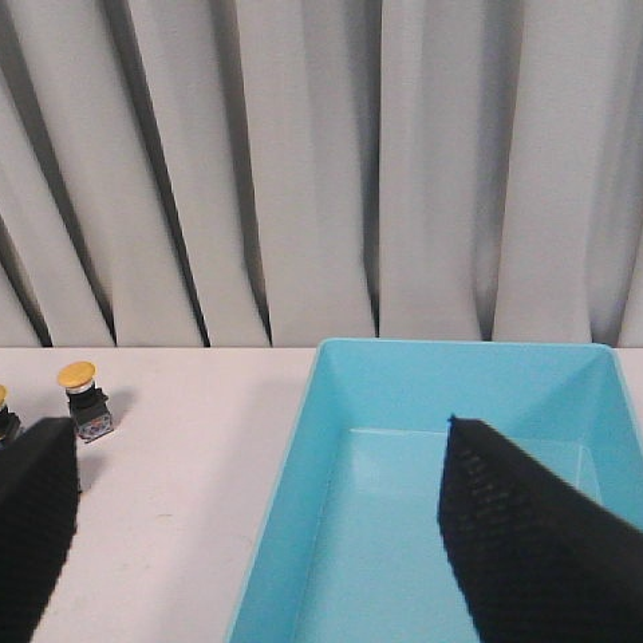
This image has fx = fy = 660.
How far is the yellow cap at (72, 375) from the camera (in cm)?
64.2
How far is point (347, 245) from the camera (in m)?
0.684
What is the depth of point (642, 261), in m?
0.630
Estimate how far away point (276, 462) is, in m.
0.630
